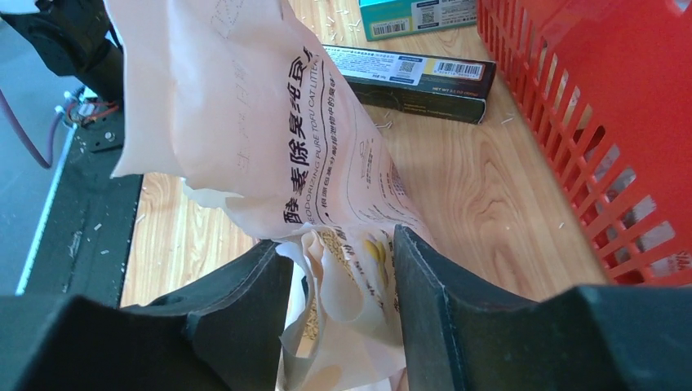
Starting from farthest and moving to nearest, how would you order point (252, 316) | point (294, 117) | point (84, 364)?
point (294, 117) → point (252, 316) → point (84, 364)

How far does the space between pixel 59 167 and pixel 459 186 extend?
48.7 cm

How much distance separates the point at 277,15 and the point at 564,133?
0.214 m

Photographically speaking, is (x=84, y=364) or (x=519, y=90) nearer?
(x=84, y=364)

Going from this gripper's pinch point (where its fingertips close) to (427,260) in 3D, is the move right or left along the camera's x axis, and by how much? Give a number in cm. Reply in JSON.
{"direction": "right", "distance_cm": 3.0}

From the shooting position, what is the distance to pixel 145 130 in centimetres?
8.1

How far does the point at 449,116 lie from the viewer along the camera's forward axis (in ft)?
1.131

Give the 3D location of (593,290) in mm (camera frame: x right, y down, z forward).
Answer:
(25, 10, 35)

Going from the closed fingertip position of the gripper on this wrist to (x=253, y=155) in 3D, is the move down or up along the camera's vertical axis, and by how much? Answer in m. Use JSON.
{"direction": "up", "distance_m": 0.030}

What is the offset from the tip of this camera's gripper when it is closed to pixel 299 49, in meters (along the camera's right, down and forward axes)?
(-0.013, -0.083, 0.007)

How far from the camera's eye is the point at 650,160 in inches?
6.46

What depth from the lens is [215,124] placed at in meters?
0.096

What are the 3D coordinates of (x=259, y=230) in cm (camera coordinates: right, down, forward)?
(-2.8, 1.3, 11.8)

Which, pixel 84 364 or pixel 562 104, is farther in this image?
pixel 562 104

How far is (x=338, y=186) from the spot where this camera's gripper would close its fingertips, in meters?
0.035

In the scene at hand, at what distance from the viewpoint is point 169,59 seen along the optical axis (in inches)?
3.37

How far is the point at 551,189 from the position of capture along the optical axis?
29.7cm

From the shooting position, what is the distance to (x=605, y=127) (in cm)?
19.2

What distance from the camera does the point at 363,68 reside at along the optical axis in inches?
13.87

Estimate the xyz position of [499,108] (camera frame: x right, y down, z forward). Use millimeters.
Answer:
(155, -84, 342)

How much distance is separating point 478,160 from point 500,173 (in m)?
0.023

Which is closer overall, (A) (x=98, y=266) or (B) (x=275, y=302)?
(B) (x=275, y=302)

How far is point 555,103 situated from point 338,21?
0.995 feet

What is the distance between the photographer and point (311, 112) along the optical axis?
0.524 feet

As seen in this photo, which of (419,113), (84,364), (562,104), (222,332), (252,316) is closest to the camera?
(84,364)

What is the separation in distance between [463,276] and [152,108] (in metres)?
0.087

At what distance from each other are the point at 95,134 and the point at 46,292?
20.1 cm
